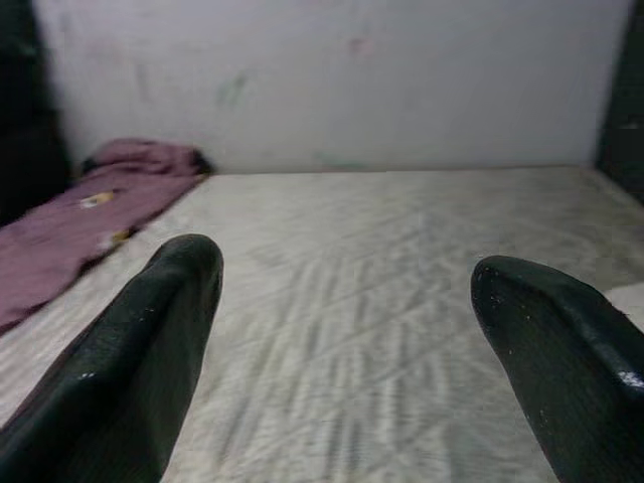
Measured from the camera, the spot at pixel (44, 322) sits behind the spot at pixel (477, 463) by thirteen inches.
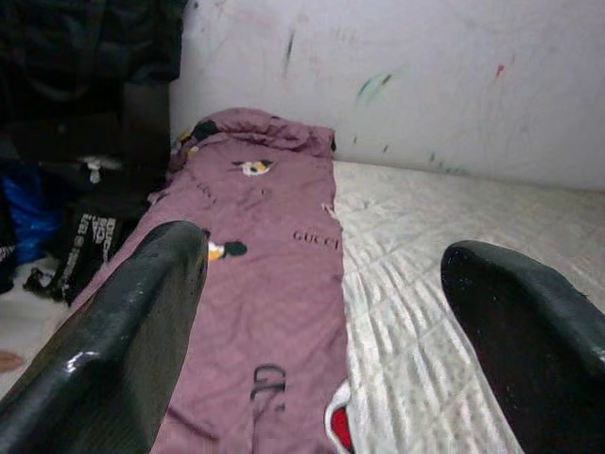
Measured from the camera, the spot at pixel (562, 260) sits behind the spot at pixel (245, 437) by twenty-two inches.
